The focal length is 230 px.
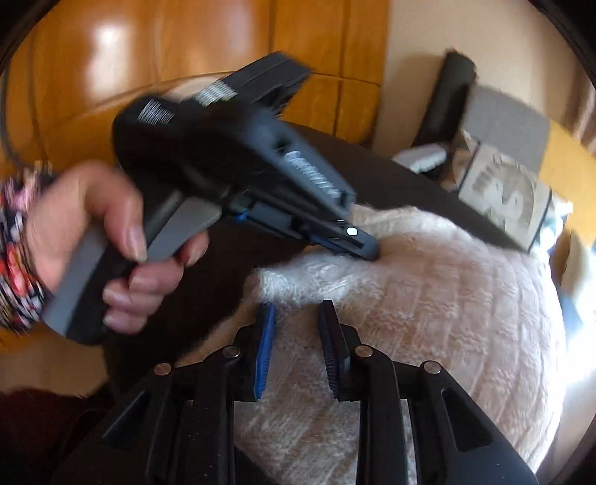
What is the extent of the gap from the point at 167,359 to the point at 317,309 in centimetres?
12.9

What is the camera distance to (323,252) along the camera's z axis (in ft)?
0.495

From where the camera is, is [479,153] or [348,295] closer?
[348,295]

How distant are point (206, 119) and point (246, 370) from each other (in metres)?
0.083

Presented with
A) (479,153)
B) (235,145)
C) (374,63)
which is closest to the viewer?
(235,145)

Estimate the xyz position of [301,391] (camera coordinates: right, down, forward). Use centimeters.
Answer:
(0.3, 6.5, 9.0)

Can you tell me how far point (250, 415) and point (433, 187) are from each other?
0.434 meters

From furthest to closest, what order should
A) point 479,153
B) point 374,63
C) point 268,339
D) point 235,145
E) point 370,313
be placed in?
point 374,63, point 479,153, point 370,313, point 268,339, point 235,145

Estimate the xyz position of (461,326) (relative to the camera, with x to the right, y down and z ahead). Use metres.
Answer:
(0.092, 0.043, 0.096)

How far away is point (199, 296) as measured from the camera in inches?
7.47

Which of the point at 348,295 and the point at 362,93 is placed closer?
the point at 348,295

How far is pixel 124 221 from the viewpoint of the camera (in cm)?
6.7

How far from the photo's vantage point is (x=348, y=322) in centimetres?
11.3

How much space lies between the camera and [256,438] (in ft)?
0.249

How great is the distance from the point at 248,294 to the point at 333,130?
3.474ft

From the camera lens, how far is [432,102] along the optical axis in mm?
696

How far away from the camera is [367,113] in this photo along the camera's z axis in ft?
3.466

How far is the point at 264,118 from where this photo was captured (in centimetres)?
6.0

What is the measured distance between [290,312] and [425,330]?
7.4cm

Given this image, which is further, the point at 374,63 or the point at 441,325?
the point at 374,63

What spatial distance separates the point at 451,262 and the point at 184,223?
0.158 metres

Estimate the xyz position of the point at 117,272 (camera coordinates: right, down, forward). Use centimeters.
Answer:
(-7.5, 1.0, 7.6)

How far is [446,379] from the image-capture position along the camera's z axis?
0.054m
